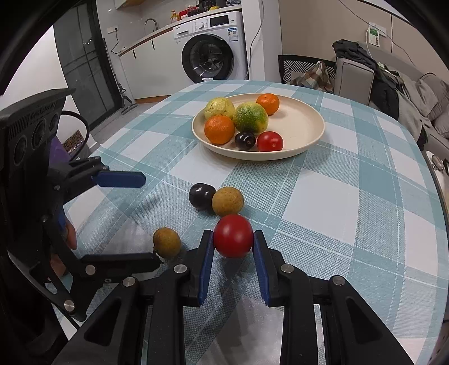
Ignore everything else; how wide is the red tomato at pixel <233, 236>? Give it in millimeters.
~27 millimeters
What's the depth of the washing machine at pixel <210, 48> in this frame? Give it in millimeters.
~1062 millimeters
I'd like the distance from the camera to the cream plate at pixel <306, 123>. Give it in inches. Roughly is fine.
~9 inches
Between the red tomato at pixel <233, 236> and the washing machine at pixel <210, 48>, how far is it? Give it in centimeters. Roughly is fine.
~160 centimeters
